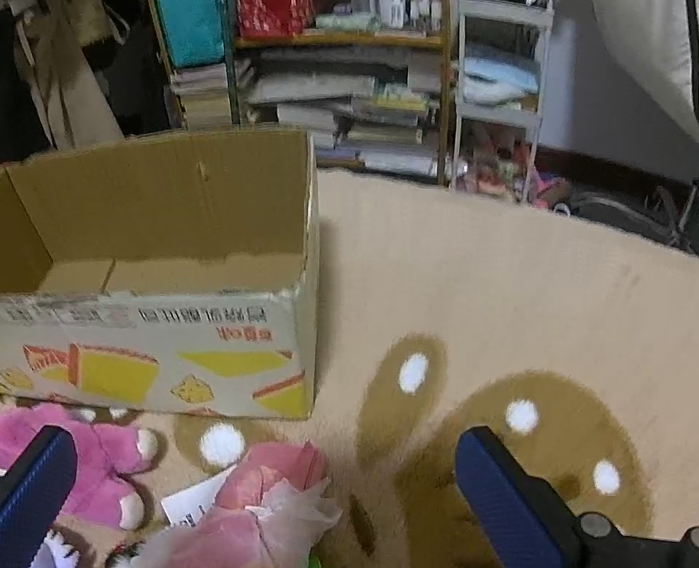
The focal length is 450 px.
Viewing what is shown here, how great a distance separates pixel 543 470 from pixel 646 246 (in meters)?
0.280

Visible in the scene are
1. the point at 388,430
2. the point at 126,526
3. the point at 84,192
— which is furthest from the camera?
the point at 84,192

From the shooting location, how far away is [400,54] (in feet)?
3.104

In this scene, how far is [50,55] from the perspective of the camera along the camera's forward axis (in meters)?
0.818

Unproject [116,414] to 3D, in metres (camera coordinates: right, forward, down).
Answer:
(-0.147, 0.251, 0.084)

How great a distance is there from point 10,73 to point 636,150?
1712mm

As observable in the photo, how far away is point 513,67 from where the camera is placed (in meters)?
0.876

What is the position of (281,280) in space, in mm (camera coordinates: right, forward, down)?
(-50, 329, -3)

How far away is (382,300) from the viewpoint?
324 mm

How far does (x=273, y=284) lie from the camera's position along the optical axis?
328 millimetres

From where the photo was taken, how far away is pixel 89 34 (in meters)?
0.859

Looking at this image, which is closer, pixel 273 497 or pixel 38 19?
pixel 273 497

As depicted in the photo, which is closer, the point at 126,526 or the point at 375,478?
the point at 126,526

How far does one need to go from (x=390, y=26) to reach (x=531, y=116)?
36.4 cm

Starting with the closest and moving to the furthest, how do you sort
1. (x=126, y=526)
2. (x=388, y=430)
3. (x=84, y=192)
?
(x=126, y=526) < (x=388, y=430) < (x=84, y=192)

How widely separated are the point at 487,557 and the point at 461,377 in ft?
0.372

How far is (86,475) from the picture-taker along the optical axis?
187 millimetres

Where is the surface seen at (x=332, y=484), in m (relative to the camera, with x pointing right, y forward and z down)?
(-0.006, 0.227, 0.109)

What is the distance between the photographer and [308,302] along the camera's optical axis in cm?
20.1

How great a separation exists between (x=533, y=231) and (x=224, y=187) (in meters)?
0.273

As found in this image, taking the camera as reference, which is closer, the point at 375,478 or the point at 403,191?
the point at 375,478

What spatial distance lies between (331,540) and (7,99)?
45.63 inches

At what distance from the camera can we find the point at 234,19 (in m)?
0.863
